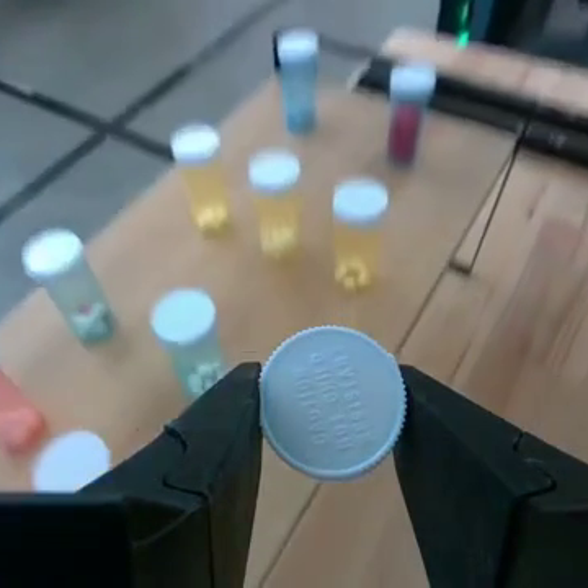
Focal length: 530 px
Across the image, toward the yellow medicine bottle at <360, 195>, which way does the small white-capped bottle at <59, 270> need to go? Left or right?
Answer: Right
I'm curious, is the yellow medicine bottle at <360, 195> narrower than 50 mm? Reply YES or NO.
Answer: YES
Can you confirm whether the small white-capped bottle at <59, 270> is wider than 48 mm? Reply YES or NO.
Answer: NO
